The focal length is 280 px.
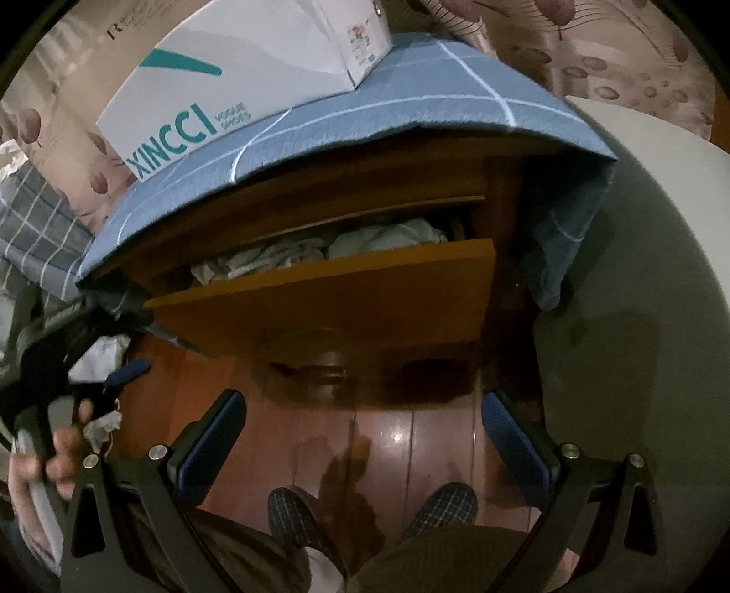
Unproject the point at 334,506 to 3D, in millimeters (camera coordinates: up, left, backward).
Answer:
(-388, 57, -453)

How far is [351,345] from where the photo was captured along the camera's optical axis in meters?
0.313

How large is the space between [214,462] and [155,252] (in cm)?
26.2

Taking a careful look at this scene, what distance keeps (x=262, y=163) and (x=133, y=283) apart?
1.121ft

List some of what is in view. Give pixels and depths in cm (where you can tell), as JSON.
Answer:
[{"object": "white XINCCI shoe box", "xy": [237, 78]}, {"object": "blue checked cloth", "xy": [409, 114], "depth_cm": 9.1}, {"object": "wooden floor", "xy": [402, 438], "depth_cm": 48.9}, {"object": "wooden nightstand", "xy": [502, 192], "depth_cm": 16.8}, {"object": "underwear", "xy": [383, 236], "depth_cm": 27.7}, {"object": "drawer", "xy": [346, 297], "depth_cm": 22.4}]

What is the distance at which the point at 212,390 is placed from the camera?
2.192 feet

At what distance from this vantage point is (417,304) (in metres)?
0.230

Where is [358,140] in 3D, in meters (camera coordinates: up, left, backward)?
(0.068, 0.002, -0.099)

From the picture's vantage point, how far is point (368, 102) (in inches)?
4.48

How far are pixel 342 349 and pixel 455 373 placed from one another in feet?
0.960

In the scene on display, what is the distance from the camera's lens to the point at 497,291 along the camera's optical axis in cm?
28.4

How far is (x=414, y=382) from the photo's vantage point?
53.5 centimetres

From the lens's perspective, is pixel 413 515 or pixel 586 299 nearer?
pixel 586 299

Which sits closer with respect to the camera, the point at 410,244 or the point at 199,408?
the point at 410,244

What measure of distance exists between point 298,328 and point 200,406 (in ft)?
1.954

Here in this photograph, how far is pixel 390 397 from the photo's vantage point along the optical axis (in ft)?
1.758

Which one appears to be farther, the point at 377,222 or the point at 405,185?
the point at 377,222

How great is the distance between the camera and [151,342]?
2.809 ft
